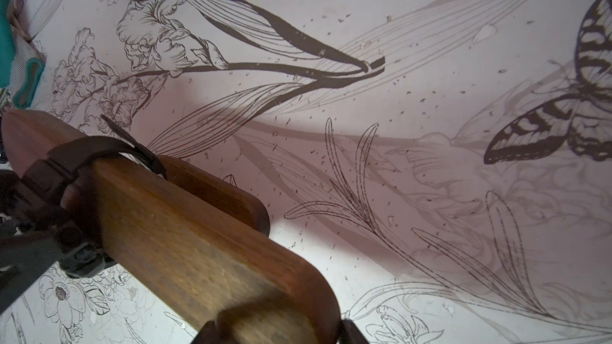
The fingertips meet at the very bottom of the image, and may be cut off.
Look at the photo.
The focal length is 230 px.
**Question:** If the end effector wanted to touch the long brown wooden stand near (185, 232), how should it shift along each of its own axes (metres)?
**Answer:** Head 0.038 m left, 0.035 m up and 0.017 m forward.

